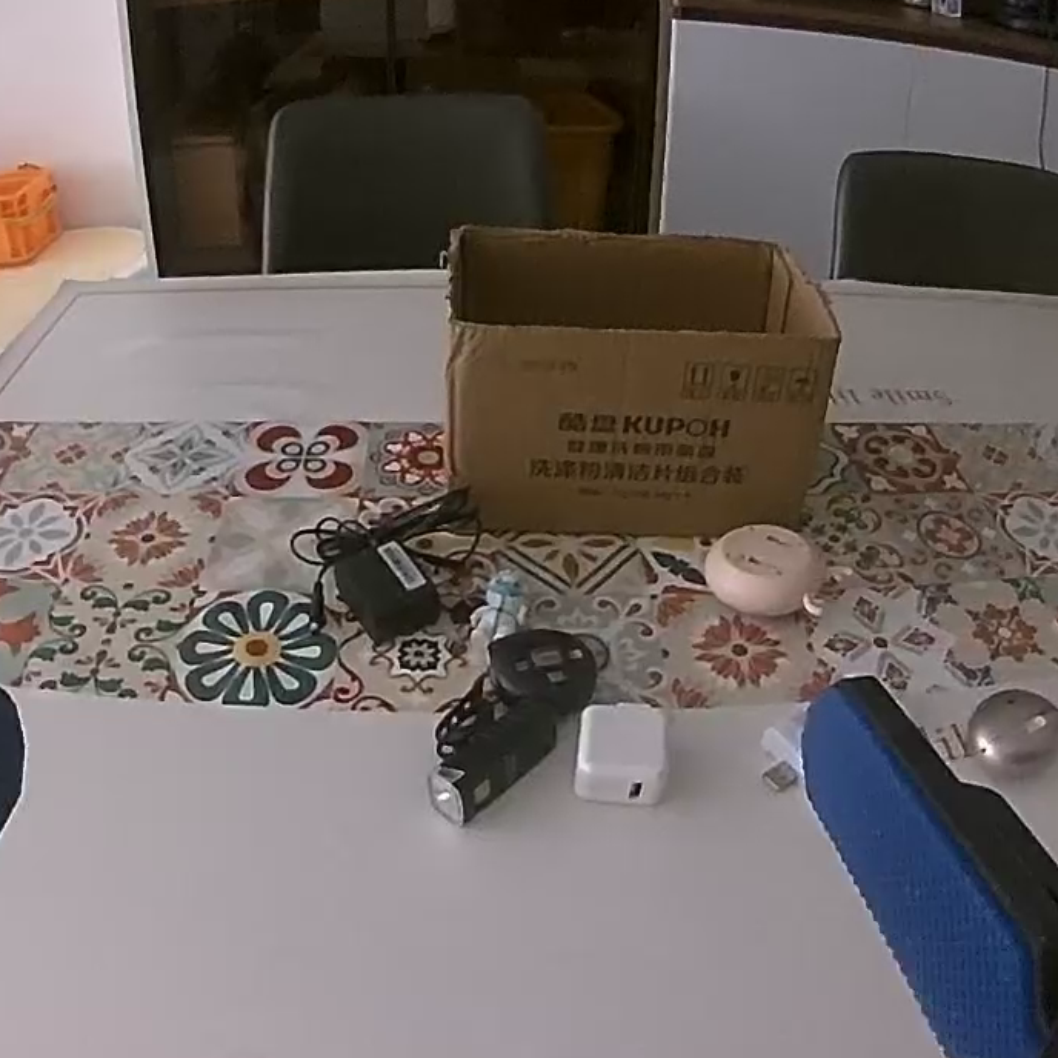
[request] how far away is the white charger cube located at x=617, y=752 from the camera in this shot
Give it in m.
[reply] 0.420
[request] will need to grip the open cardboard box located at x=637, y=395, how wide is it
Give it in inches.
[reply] 9.1
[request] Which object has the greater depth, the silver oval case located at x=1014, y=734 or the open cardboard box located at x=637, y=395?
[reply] open cardboard box
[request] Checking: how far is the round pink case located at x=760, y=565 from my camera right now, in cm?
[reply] 52.1
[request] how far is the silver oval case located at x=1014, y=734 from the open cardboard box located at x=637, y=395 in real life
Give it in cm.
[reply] 28.9
